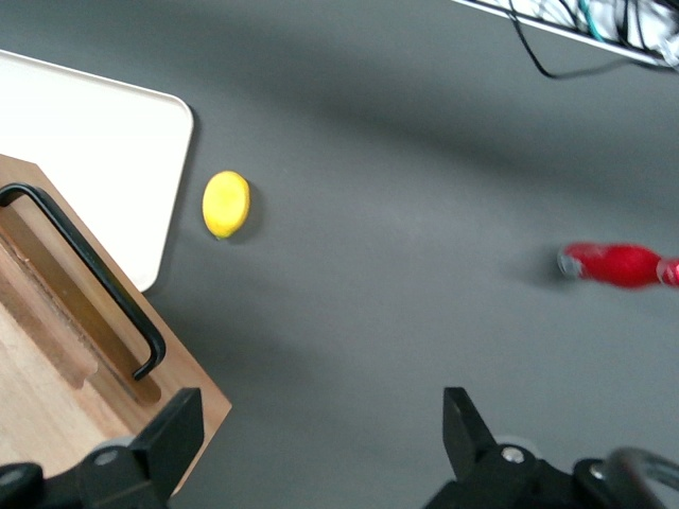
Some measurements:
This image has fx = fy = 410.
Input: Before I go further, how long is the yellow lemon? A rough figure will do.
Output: 8 centimetres.
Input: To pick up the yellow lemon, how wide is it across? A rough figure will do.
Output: 6 centimetres.
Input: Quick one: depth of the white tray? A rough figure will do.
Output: 55 centimetres.
